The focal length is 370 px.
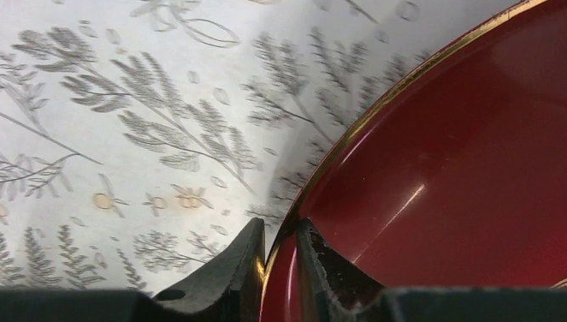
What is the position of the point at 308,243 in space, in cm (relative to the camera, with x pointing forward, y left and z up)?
(11.0, -0.7, -2.5)

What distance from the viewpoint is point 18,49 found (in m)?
0.150

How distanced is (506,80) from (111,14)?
143 millimetres

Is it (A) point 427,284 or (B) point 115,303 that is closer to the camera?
(B) point 115,303

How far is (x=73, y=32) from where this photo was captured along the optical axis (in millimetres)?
146

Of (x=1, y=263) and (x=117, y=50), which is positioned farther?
(x=1, y=263)

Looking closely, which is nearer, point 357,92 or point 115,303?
point 115,303

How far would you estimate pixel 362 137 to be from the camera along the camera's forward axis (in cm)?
12.9

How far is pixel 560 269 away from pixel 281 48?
0.141 m

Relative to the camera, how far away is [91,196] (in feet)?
0.556

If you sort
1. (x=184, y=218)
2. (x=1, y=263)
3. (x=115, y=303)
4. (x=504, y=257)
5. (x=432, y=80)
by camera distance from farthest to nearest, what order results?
(x=1, y=263) → (x=184, y=218) → (x=504, y=257) → (x=432, y=80) → (x=115, y=303)

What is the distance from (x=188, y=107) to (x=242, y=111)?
2.2 centimetres

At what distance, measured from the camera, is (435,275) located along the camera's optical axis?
5.77 inches

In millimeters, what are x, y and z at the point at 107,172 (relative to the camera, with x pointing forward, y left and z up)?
(165, 79, -5)

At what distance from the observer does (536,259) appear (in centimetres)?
14.4

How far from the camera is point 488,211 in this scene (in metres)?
0.138

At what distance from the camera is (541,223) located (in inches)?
5.49

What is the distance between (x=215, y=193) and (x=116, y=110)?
5.3 centimetres

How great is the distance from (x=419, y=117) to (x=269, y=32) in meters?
0.062

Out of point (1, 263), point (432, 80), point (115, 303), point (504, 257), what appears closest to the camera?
point (115, 303)

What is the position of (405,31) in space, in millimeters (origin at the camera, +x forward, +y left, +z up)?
(133, -43, 46)

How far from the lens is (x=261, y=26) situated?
13.8cm

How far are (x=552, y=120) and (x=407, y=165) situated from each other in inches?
2.01
